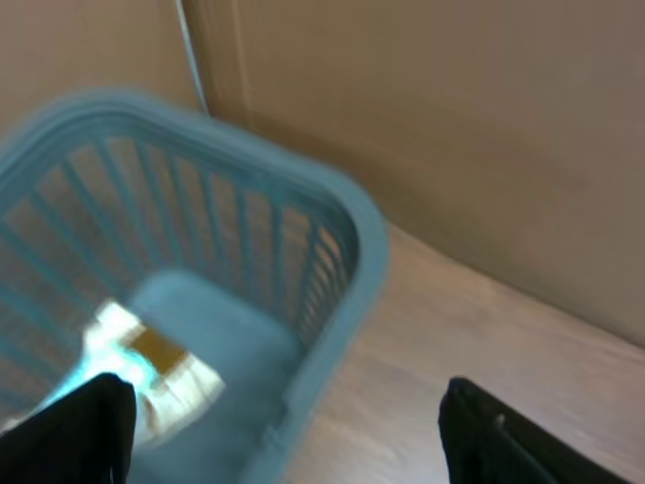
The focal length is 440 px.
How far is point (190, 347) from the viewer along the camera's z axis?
1.615ft

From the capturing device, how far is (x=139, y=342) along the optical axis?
1.517 ft

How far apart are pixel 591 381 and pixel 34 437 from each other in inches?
23.84

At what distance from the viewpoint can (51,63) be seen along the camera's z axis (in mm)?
453

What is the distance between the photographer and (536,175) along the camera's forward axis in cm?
45.9

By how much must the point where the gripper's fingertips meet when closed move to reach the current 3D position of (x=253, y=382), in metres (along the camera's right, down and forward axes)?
(-0.067, 0.121, 0.383)

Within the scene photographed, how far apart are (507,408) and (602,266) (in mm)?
501

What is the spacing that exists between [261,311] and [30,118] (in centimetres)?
30.2

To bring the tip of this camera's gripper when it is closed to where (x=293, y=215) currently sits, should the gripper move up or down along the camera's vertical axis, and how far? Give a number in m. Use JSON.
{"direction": "up", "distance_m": 0.054}

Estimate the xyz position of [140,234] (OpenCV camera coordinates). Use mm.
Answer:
(-201, -8, 466)

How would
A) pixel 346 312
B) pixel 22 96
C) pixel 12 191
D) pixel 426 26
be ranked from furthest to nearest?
pixel 22 96 > pixel 426 26 > pixel 12 191 > pixel 346 312

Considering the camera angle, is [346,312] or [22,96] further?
[22,96]

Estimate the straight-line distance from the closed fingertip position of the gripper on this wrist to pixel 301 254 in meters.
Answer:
0.281

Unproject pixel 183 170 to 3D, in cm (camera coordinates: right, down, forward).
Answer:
(-12.1, -6.2, 37.0)

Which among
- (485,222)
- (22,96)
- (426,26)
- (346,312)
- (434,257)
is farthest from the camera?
(434,257)

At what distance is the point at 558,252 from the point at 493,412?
499 millimetres

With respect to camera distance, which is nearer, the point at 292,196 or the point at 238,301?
the point at 292,196

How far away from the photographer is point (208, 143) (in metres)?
0.328

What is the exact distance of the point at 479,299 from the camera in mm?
581

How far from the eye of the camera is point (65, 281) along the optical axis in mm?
407

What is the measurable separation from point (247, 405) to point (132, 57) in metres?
0.463

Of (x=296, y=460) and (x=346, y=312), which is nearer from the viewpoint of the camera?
(x=346, y=312)

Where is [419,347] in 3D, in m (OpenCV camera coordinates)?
(0.117, 0.128, 0.542)

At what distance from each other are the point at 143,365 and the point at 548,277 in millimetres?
480

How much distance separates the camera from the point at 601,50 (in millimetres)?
349

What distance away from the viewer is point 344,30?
45.2cm

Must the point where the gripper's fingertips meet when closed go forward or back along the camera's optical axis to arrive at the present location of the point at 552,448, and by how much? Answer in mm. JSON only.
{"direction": "back", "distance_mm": 28}
